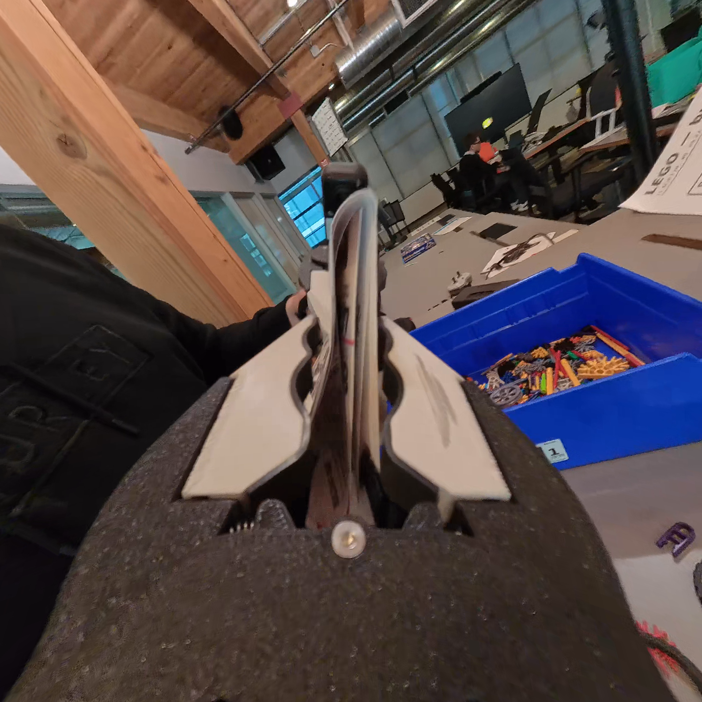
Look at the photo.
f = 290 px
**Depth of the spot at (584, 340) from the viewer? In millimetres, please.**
370 millimetres

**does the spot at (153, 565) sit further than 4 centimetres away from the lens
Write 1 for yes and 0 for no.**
1

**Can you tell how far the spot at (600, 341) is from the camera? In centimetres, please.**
35.9 centimetres

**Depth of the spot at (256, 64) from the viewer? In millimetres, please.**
3197 millimetres

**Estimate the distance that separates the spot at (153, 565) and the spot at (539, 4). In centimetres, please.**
795.2 centimetres

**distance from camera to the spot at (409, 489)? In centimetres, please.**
7.0 centimetres

